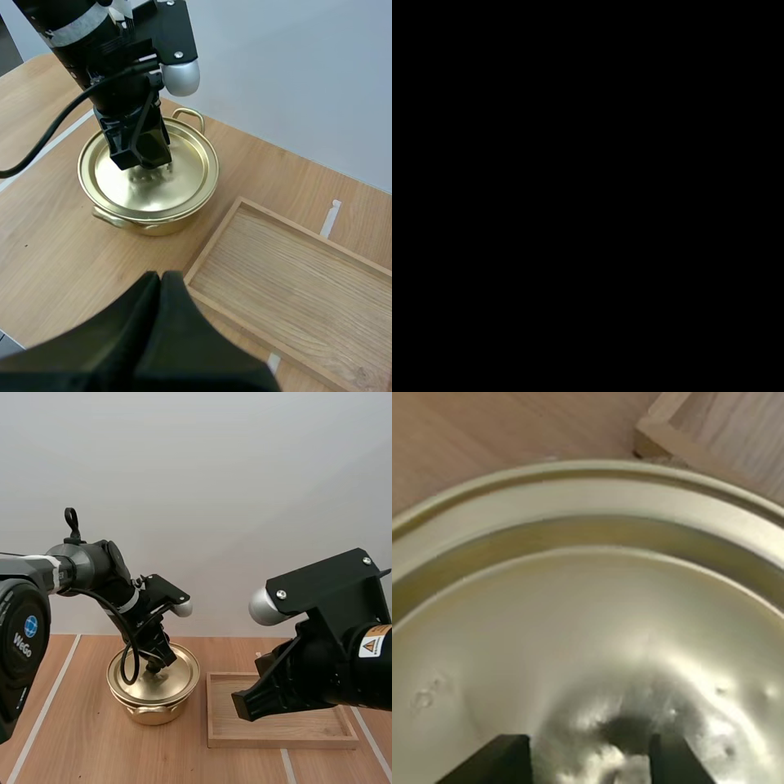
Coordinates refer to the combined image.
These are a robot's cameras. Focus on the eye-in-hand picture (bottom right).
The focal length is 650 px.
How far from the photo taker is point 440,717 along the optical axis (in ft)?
0.485

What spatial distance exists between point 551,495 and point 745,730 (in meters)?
0.068

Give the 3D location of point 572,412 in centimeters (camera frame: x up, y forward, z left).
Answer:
(6.5, 24.3, 0.5)

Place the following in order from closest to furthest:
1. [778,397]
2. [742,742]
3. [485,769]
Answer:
[485,769] → [742,742] → [778,397]

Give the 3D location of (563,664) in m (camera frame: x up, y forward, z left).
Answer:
(-0.017, 0.147, 0.005)

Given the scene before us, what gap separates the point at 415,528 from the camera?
0.147 metres

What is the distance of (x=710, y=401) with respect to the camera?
0.756 feet

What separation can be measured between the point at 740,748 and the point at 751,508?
0.054 m

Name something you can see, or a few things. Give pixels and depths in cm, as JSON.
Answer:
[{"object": "lid", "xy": [617, 621], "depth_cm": 14.8}]

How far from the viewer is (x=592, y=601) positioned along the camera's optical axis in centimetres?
14.9

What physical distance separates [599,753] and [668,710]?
1.8 cm

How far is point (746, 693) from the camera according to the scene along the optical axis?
143 millimetres

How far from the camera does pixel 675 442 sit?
213 millimetres

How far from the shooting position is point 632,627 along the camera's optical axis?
0.147m

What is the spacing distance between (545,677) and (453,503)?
0.044 m

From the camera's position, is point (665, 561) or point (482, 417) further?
point (482, 417)

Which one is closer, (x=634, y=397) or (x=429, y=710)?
(x=429, y=710)

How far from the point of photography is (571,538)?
0.491 ft
